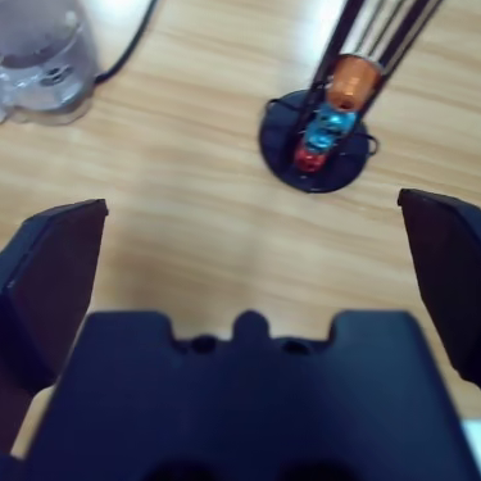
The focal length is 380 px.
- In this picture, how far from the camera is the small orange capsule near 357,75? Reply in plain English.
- The estimated depth of the small orange capsule near 357,75 from the camera is 23.9 centimetres.
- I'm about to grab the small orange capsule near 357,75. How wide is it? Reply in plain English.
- To grasp the small orange capsule near 357,75, the gripper must open about 2.7 centimetres.
